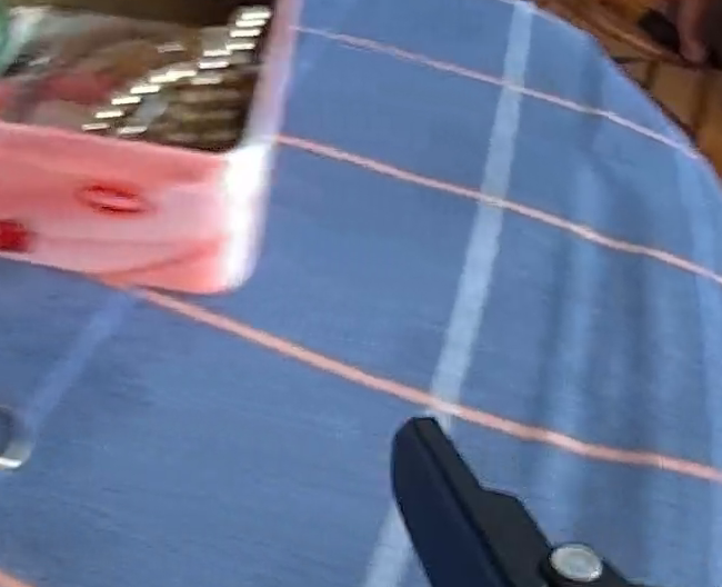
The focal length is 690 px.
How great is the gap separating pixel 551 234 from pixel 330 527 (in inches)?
5.24

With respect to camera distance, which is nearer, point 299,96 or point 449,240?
point 449,240

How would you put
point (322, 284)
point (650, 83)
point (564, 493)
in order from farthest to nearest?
point (650, 83)
point (322, 284)
point (564, 493)

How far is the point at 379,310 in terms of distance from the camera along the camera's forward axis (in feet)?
0.65

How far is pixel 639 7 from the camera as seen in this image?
90.8 cm

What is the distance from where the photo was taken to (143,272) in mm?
178

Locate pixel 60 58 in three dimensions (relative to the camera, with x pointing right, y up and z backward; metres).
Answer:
(-0.119, 0.096, -0.245)

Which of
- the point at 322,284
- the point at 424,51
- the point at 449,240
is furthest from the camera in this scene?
the point at 424,51

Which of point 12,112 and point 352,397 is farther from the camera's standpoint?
point 12,112

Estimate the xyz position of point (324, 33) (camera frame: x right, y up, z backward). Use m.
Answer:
(-0.013, 0.119, -0.298)

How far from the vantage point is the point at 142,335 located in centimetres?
17.2

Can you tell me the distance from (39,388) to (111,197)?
5.2 cm

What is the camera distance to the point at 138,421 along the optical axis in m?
0.16

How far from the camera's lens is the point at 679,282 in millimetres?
230

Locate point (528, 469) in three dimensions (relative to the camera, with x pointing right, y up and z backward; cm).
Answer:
(4.6, -4.5, -17.2)

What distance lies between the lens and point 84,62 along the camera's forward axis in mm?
246

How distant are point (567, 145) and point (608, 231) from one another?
0.166 feet

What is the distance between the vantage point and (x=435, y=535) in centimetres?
9.7

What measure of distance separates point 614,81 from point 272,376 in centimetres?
25.1

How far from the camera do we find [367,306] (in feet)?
0.65

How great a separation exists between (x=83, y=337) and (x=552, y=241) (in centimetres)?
15.7

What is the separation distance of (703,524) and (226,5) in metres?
0.26
